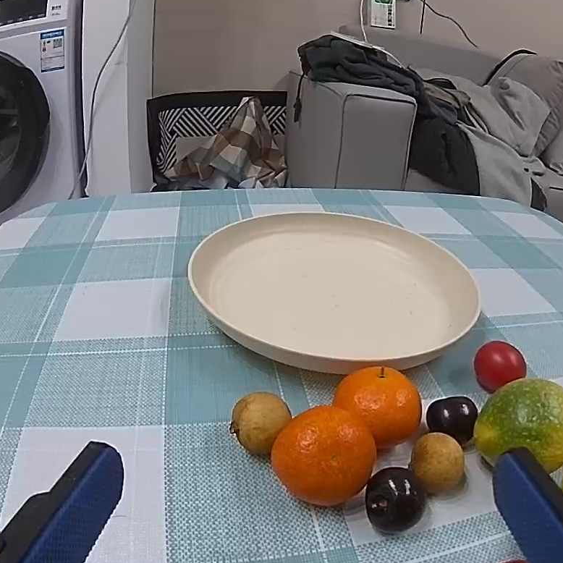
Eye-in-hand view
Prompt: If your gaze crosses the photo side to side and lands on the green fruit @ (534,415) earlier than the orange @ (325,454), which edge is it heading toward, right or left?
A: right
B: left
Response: B

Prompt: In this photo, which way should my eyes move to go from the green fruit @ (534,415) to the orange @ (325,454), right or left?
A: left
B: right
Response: A

